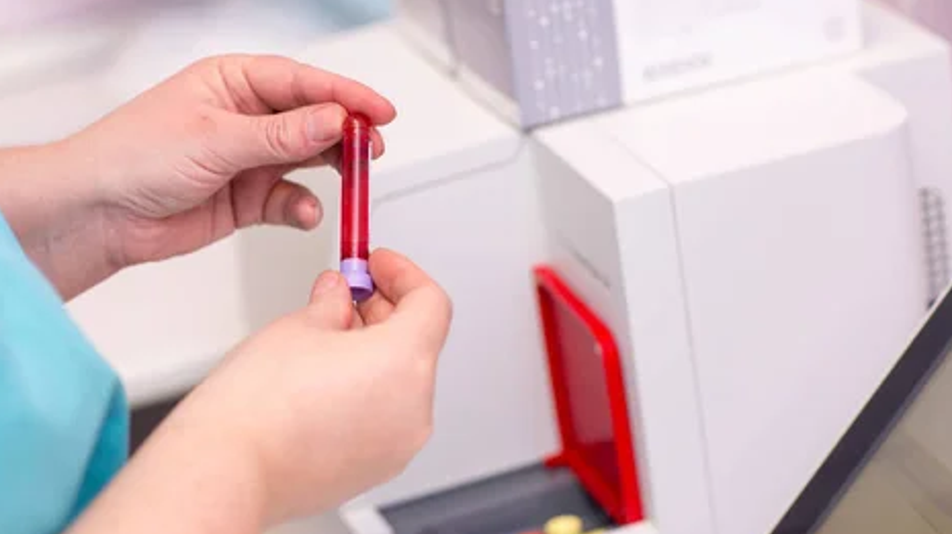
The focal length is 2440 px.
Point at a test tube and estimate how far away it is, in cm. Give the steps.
Location: (355, 207)
Edge pixels: (355, 113), (357, 301)
Span in pixels = √((357 − 355)² + (301 − 113)²) = 188 px
Physical span ≈ 7.8 cm
Depth = focal length × physical span ÷ span in pixels = 2440 × 7.8 ÷ 188 = 101.2 cm
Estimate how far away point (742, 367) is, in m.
1.143
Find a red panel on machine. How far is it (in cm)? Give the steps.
Location: (588, 399)
Edge pixels: (551, 269), (623, 524)
Span in pixels = √((623 − 551)² + (524 − 269)²) = 265 px
Physical span ≈ 12.9 cm
Depth = focal length × physical span ÷ span in pixels = 2440 × 12.9 ÷ 265 = 118.8 cm
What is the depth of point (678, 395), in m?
1.132
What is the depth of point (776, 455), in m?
1.155
